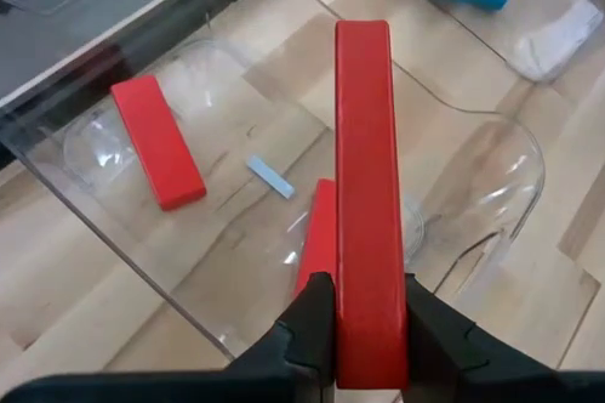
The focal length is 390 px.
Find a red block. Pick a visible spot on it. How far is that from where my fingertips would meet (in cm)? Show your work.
Where the fingertips would meet: pixel (365, 290), depth ≈ 11.0 cm
Red block: pixel (176, 182), depth ≈ 24.1 cm
Ahead = object depth − fingertip depth = 24.1 − 11.0 = 13.1 cm
Right of the fingertips ≈ -10.4 cm
Down from the fingertips ≈ -4.3 cm
Distance = √(ahead² + right² + down²) = √(13.1² + (-10.4)² + (-4.3)²) = 17.3 cm
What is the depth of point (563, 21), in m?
0.37
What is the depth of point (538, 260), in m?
0.29
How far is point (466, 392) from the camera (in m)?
0.06
